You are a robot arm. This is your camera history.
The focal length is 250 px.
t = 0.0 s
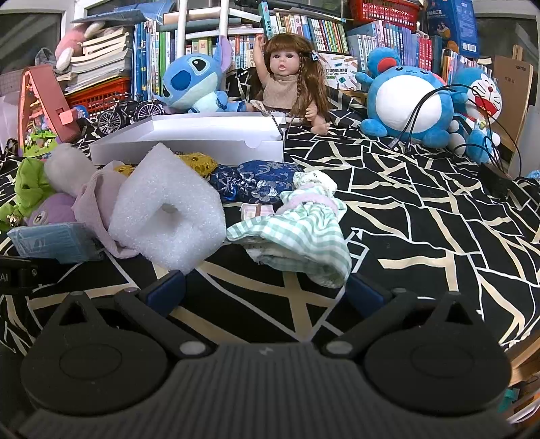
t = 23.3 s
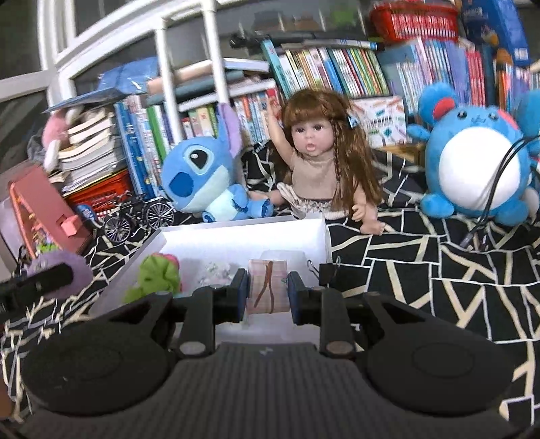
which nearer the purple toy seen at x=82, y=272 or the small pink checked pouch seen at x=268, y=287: The small pink checked pouch
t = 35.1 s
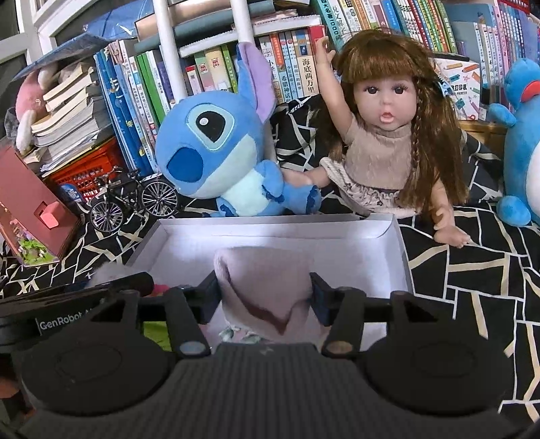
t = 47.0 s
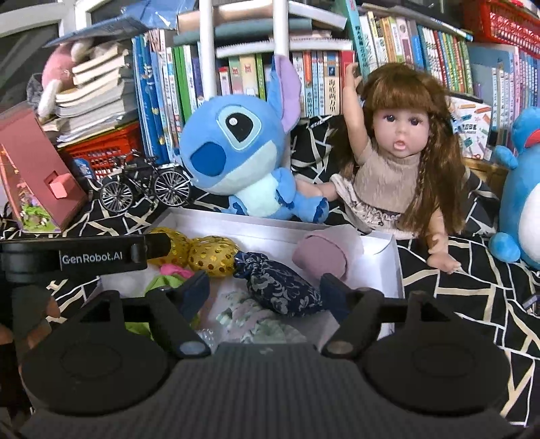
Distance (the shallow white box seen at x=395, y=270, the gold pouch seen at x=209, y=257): 19 centimetres
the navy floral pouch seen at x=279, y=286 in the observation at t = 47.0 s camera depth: 20 centimetres
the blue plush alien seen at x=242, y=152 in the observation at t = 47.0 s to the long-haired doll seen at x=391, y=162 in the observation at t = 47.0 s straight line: 17 centimetres
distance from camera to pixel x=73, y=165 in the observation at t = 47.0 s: 43 centimetres
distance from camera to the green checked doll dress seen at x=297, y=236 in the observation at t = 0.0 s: 12 centimetres
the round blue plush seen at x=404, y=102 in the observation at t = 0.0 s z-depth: 41 centimetres
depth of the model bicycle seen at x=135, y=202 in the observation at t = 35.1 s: 38 centimetres
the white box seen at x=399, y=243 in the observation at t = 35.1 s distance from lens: 22 centimetres
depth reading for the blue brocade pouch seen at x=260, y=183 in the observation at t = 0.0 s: 22 centimetres
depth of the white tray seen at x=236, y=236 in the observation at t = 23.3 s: 40 centimetres
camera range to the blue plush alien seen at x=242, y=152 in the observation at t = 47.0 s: 27 centimetres
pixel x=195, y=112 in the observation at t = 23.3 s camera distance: 47 centimetres
